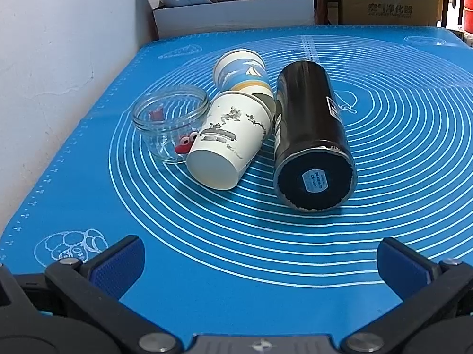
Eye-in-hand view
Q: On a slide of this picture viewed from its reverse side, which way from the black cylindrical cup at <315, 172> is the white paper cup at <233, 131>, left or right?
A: right
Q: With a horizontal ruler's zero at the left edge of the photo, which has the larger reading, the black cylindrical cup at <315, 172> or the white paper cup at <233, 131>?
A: the black cylindrical cup
